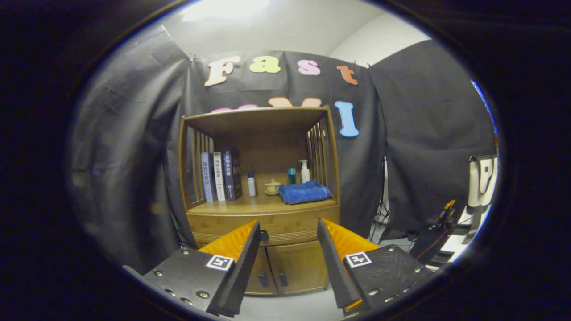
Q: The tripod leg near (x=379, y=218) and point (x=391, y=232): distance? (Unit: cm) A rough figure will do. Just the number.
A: 23
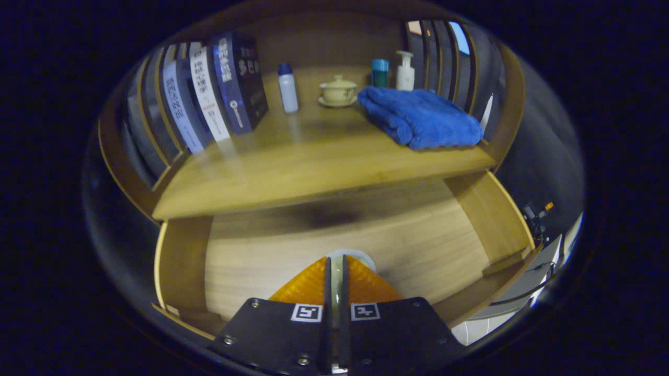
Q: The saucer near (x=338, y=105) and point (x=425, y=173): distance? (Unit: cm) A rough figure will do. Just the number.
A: 25
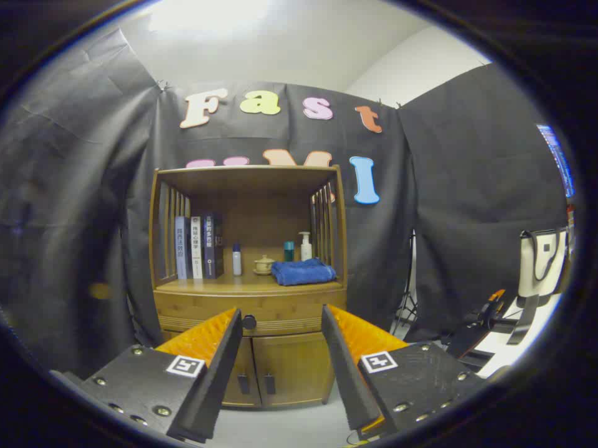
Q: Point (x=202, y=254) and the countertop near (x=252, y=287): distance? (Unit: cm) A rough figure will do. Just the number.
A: 27
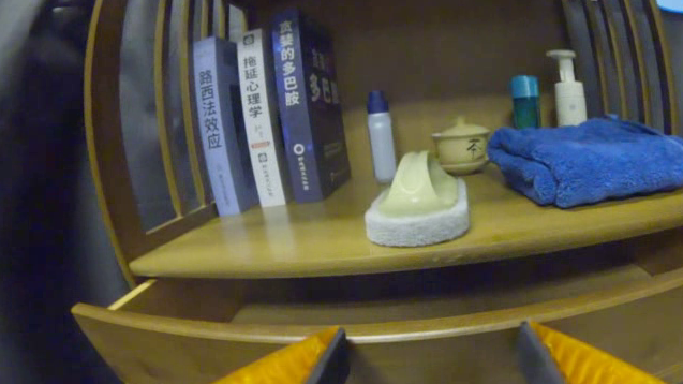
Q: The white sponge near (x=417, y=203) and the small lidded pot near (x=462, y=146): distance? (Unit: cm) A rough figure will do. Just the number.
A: 24
